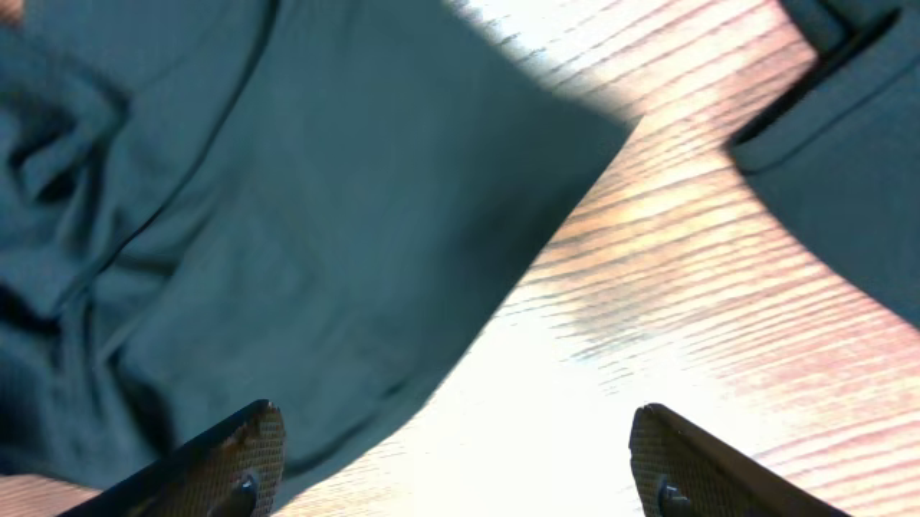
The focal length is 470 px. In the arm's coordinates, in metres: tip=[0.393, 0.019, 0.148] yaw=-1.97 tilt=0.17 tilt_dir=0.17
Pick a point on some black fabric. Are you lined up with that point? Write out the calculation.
Black fabric: pixel (295, 174)
Where the gripper would land: (485, 241)
Gap right in the image ≈ -0.101 m
Gap up in the image ≈ 0.032 m
Image right, in the arm's axes = (cos(yaw), sin(yaw)) = (cos(-1.97), sin(-1.97)) = (-0.389, -0.921)
Image up, in the arm's axes = (-sin(yaw), cos(yaw)) = (0.921, -0.389)
Move = gap right · image right + gap up · image up = -0.101 · (-0.389, -0.921) + 0.032 · (0.921, -0.389) = (0.069, 0.081) m
Goal = tip + move = (0.393, 0.019) + (0.069, 0.081) = (0.462, 0.100) m
Length of the move = √(0.069² + 0.081²) = 0.106 m
Lined up (within 0.02 m)? 0.106 ≥ 0.02, so no
